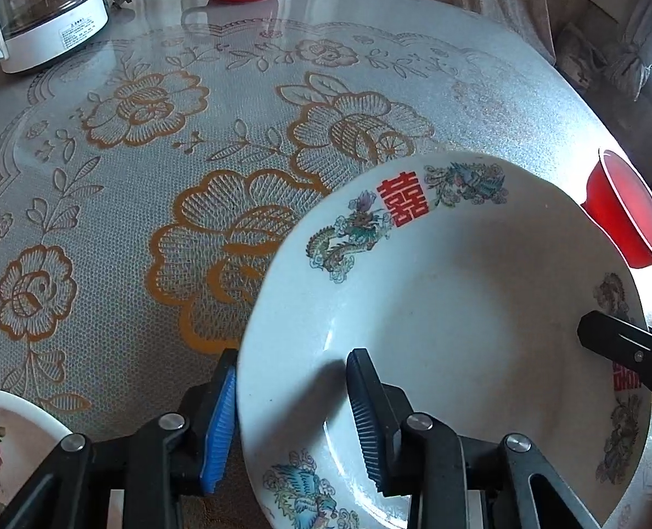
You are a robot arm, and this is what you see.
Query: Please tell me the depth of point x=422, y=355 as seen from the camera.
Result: 13.8 centimetres.
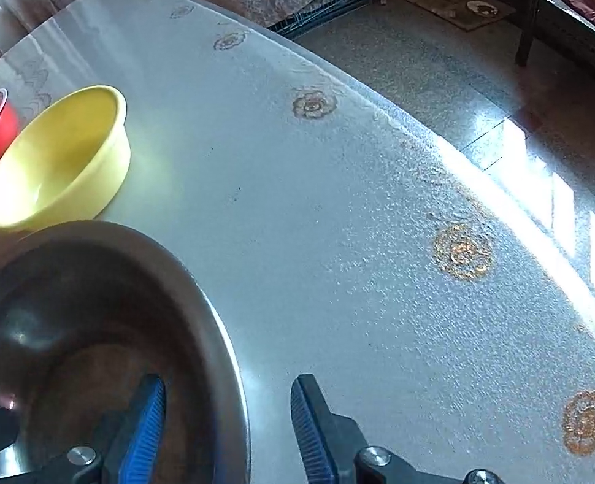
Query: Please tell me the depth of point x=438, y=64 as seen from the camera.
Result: 142.0 centimetres.
